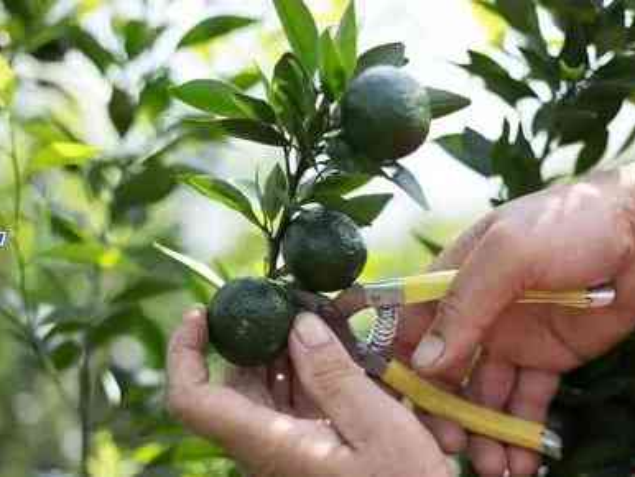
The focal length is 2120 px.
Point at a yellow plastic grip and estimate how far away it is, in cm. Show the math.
Location: (446, 277)
Opposite edges: (403, 285), (589, 301)
Size in the image = sqrt((589 - 403)**2 + (301 - 285)**2) = 187 px
Actual size ~ 9.1 cm
Distance from the camera = focal length * actual size / size in the image = 2120 * 9.1 / 187 = 103.2 cm
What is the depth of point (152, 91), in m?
1.202
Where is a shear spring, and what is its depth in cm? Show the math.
Location: (384, 331)
Opposite edges: (379, 354), (389, 306)
Size in the image = sqrt((389 - 379)**2 + (354 - 306)**2) = 49 px
Actual size ~ 2.4 cm
Distance from the camera = focal length * actual size / size in the image = 2120 * 2.4 / 49 = 103.8 cm
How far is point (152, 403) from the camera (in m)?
1.207
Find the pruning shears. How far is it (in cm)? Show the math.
Location: (418, 385)
Opposite edges: (296, 293), (560, 438)
Size in the image = sqrt((560 - 296)**2 + (438 - 293)**2) = 301 px
Actual size ~ 14.8 cm
Distance from the camera = focal length * actual size / size in the image = 2120 * 14.8 / 301 = 104.2 cm
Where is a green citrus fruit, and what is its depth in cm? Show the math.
Location: (385, 114)
Opposite edges: (377, 66), (392, 160)
Size in the image = sqrt((392 - 377)**2 + (160 - 66)**2) = 95 px
Actual size ~ 4.4 cm
Distance from the camera = focal length * actual size / size in the image = 2120 * 4.4 / 95 = 98.2 cm
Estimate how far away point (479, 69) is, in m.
1.140
